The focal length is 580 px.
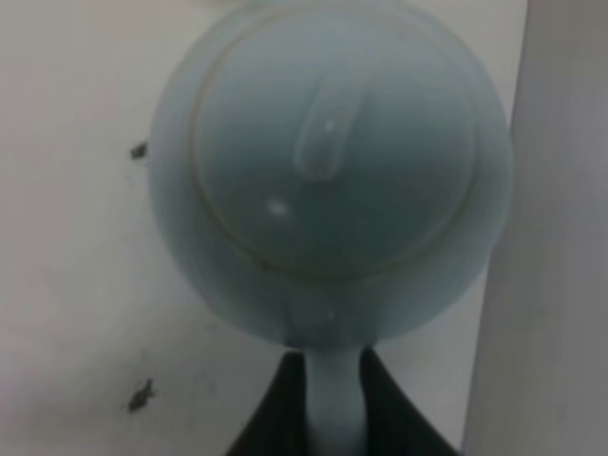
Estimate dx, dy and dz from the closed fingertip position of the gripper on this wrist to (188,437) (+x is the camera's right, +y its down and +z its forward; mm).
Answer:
(-47, 49, 101)

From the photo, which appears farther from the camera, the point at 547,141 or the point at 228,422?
the point at 547,141

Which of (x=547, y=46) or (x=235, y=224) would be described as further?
(x=547, y=46)

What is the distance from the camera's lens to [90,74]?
16.8cm

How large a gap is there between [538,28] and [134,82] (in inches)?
9.40

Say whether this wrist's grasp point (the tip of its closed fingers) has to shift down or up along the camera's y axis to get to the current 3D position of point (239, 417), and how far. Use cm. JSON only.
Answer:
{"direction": "down", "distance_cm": 4.4}

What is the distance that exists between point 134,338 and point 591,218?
0.804 ft

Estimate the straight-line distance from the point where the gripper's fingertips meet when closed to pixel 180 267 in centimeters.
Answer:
9.0

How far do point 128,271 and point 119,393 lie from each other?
0.311 ft

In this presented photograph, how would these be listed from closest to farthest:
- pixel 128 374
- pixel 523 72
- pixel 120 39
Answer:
1. pixel 128 374
2. pixel 120 39
3. pixel 523 72

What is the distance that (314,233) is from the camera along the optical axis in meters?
0.19

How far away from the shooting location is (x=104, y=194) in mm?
178

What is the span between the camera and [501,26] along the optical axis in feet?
0.89

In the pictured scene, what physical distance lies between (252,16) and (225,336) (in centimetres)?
11.3

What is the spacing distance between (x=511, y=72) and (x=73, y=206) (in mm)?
215

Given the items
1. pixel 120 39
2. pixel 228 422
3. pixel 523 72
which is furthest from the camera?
pixel 523 72

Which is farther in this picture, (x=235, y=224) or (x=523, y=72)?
(x=523, y=72)

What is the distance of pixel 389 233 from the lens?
201 millimetres

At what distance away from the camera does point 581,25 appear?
30.7 cm

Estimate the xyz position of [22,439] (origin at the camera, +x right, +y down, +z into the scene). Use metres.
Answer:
(-0.091, 0.067, 0.187)

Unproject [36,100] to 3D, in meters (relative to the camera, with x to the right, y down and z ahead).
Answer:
(-0.074, -0.035, 0.161)

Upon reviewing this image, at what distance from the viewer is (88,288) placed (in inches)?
7.21

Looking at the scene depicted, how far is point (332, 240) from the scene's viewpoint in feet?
0.63

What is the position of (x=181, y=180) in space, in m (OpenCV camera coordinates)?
(-0.039, -0.016, 0.184)

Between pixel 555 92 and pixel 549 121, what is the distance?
0.01 meters

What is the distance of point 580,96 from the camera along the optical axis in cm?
31.4

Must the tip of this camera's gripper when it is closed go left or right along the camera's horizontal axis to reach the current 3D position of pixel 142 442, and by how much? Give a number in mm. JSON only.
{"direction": "left", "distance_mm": 33}
